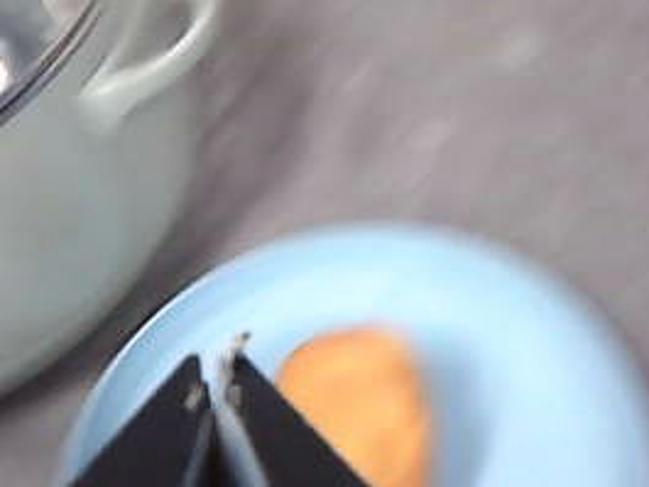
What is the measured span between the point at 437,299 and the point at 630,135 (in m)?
0.119

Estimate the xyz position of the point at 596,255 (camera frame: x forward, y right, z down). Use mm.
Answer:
(448, 106, 4)

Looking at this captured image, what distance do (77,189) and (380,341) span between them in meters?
0.121

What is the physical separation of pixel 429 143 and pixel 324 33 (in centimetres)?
9.8

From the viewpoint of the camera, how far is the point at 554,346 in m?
0.411

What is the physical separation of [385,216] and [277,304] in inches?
2.62

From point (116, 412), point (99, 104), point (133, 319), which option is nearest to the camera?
point (99, 104)

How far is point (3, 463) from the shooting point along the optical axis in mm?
430

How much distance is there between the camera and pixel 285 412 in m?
0.115

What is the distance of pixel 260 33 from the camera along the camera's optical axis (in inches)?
22.38

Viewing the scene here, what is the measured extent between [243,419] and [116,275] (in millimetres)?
328

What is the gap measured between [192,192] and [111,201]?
9.6cm

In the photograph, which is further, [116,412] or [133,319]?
[133,319]

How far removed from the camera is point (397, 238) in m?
0.440

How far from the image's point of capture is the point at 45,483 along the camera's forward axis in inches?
16.59

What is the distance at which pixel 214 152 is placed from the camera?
1.704ft

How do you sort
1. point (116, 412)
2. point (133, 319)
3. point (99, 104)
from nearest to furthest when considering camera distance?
point (99, 104) → point (116, 412) → point (133, 319)

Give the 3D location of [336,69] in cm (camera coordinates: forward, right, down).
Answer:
(54.1, 0.6, -8.6)

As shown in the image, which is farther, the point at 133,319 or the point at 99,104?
the point at 133,319

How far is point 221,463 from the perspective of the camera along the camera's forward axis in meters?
0.113

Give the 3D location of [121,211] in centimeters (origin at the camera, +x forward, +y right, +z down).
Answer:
(41.8, -7.8, -1.2)

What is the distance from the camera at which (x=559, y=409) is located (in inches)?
15.87

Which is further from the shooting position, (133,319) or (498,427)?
(133,319)
